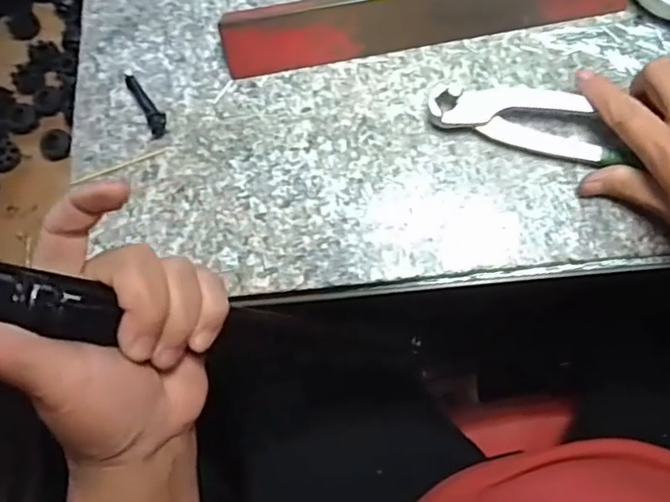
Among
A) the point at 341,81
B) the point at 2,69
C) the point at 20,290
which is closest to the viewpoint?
the point at 20,290

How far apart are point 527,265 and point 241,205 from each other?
0.561 ft

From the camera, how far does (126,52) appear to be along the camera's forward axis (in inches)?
15.85

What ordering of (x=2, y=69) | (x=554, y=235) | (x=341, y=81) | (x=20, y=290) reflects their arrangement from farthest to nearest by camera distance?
(x=2, y=69)
(x=341, y=81)
(x=554, y=235)
(x=20, y=290)

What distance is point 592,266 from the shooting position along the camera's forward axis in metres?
0.344

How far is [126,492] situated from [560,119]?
0.994 ft

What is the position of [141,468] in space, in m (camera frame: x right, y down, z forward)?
(-0.083, 0.093, 0.292)

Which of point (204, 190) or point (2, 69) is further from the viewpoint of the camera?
point (2, 69)

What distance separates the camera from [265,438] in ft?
1.683

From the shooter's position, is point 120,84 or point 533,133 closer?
point 533,133

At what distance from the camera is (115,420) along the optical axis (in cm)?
26.6

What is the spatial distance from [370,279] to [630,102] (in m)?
0.174

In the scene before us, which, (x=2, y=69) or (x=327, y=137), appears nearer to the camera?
(x=327, y=137)

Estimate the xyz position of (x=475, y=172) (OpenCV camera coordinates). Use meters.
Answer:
(0.085, -0.048, 0.360)

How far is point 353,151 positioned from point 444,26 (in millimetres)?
103

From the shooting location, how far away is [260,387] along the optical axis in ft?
1.693

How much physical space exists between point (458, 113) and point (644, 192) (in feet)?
0.373

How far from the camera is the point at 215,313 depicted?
29.2 centimetres

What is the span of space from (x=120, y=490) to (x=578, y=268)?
0.254 m

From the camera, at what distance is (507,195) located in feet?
1.163

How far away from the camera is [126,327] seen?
0.270m

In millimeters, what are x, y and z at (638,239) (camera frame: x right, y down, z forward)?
(176, -7, 341)

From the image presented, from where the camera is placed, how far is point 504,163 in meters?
0.359
